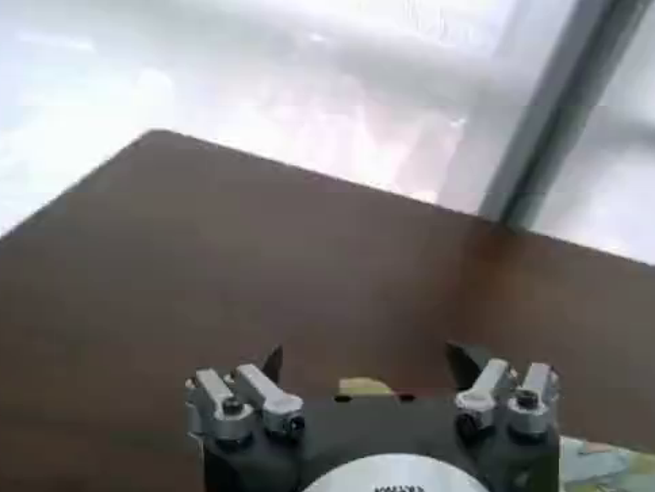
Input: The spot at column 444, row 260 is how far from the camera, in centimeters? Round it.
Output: 46 centimeters
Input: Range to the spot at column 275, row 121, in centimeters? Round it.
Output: 71 centimeters
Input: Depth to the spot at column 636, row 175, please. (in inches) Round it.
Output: 29 inches
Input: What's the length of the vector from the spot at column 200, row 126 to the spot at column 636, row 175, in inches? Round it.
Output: 28 inches
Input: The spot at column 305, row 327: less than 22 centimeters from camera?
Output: no
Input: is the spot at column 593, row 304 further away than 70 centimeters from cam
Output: no
